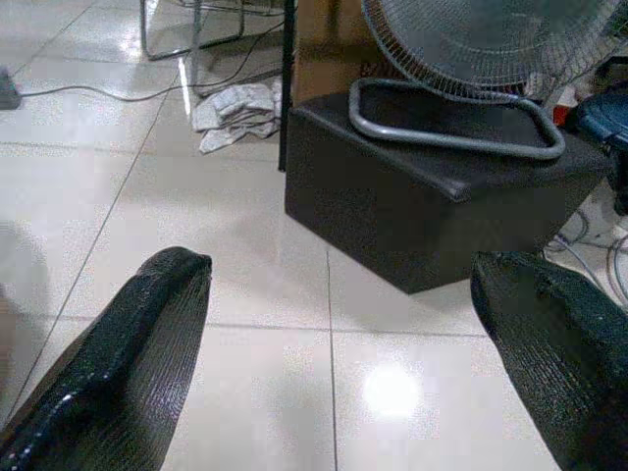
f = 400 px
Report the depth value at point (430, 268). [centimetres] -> Looks like 83.1 cm.
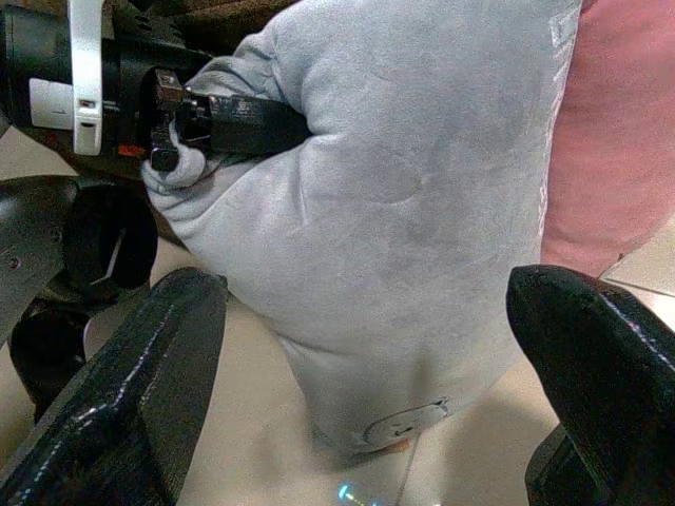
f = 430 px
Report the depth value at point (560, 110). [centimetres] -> Looks like 26.6 cm.
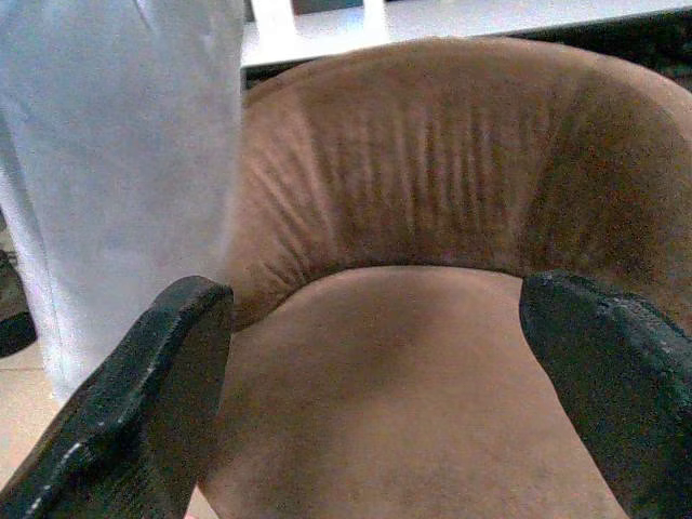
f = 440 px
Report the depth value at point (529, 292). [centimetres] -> Looks like 10.4 cm.
